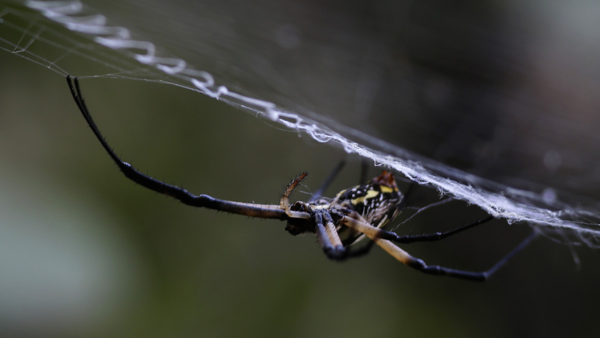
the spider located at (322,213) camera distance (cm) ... 5.9
